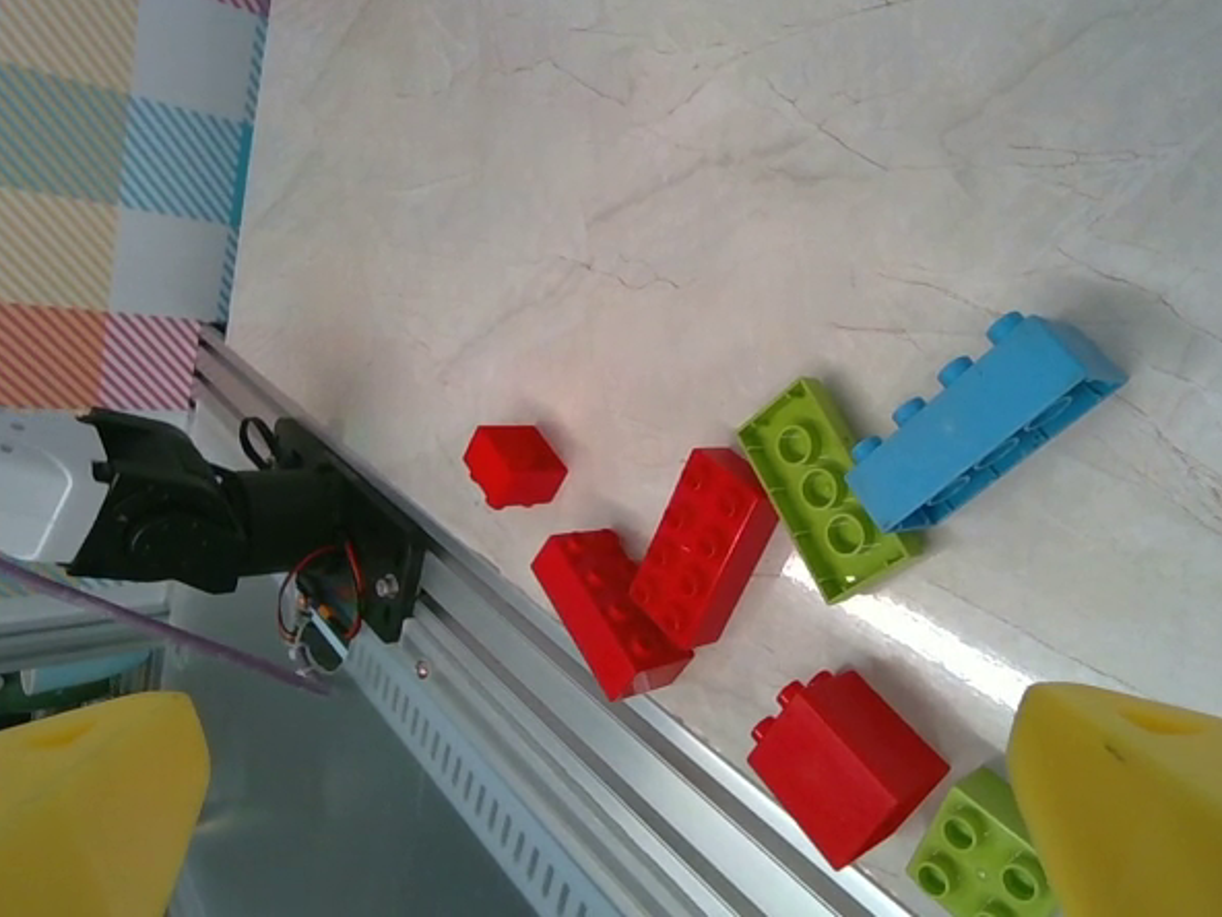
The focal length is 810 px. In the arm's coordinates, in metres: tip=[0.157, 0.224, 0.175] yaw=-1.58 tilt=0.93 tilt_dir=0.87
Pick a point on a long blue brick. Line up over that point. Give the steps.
Long blue brick: at (983, 416)
Going straight down, the gripper lands at: (1068, 588)
Gap right in the image ≈ -0.006 m
Gap up in the image ≈ 0.044 m
Image right, in the arm's axes = (cos(yaw), sin(yaw)) = (cos(-1.58), sin(-1.58)) = (-0.009, -1.000)
Image up, in the arm's axes = (-sin(yaw), cos(yaw)) = (1.000, -0.009)
Move = gap right * image right + gap up * image up = -0.006 * (-0.009, -1.000) + 0.044 * (1.000, -0.009) = (0.044, 0.006) m
Goal = tip + move = (0.157, 0.224) + (0.044, 0.006) = (0.201, 0.230) m
Distance to move = sqrt(0.044^2 + 0.006^2) = 0.044 m
Lined up already (within 0.02 m)? 0.044 >= 0.02, so no
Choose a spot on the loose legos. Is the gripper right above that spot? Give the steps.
Loose legos: at (704, 546)
Going straight down, the gripper lands at: (1068, 588)
Gap right in the image ≈ -0.103 m
Gap up in the image ≈ 0.008 m
Image right, in the arm's axes = (cos(yaw), sin(yaw)) = (cos(-1.58), sin(-1.58)) = (-0.009, -1.000)
Image up, in the arm's axes = (-sin(yaw), cos(yaw)) = (1.000, -0.009)
Move = gap right * image right + gap up * image up = -0.103 * (-0.009, -1.000) + 0.008 * (1.000, -0.009) = (0.009, 0.103) m
Goal = tip + move = (0.157, 0.224) + (0.009, 0.103) = (0.166, 0.327) m
Distance to move = sqrt(0.009^2 + 0.103^2) = 0.103 m
Lined up (within 0.02 m)? 0.103 >= 0.02, so no
